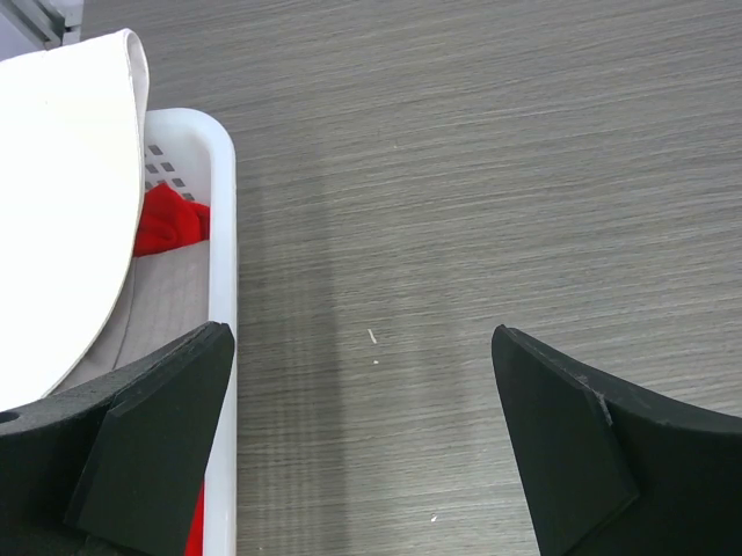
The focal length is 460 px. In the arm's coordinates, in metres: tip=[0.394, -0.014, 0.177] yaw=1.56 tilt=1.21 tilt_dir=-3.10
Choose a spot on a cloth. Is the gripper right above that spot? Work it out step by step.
Cloth: at (174, 222)
Spot straight below the gripper: (395, 385)
Gap right in the image ≈ -0.136 m
Gap up in the image ≈ 0.098 m
Image right, in the arm's axes = (cos(yaw), sin(yaw)) = (cos(1.56), sin(1.56)) = (0.011, 1.000)
Image up, in the arm's axes = (-sin(yaw), cos(yaw)) = (-1.000, 0.011)
Move = gap right × image right + gap up × image up = -0.136 × (0.011, 1.000) + 0.098 × (-1.000, 0.011) = (-0.099, -0.135) m
New position = tip + move = (0.394, -0.014) + (-0.099, -0.135) = (0.295, -0.149) m
Distance to move = √((-0.099)² + (-0.135)²) = 0.167 m
Lined up (within 0.02 m)? 0.167 ≥ 0.02, so no
